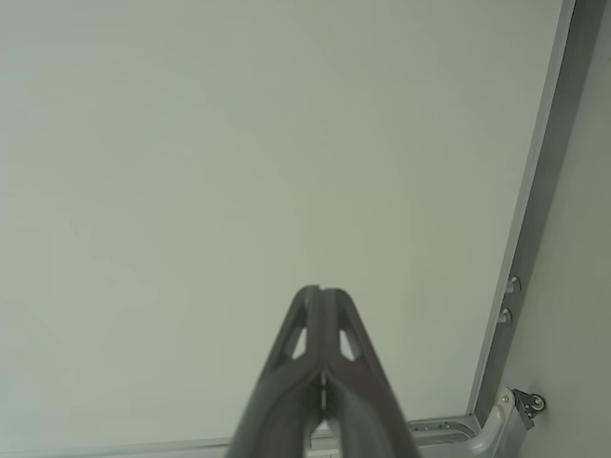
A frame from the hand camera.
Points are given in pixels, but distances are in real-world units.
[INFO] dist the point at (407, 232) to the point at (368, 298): 16 cm
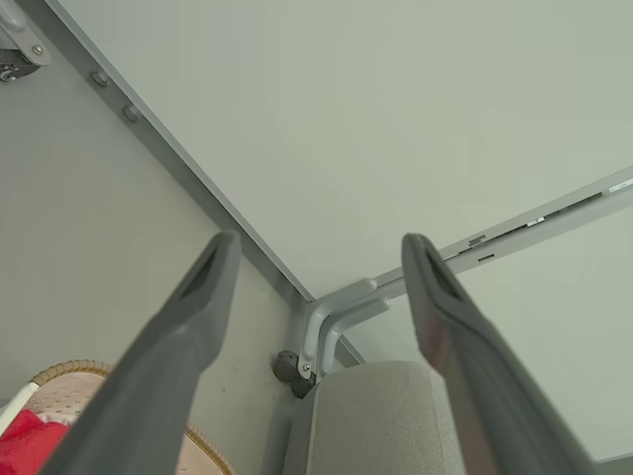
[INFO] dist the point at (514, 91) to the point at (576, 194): 26 cm
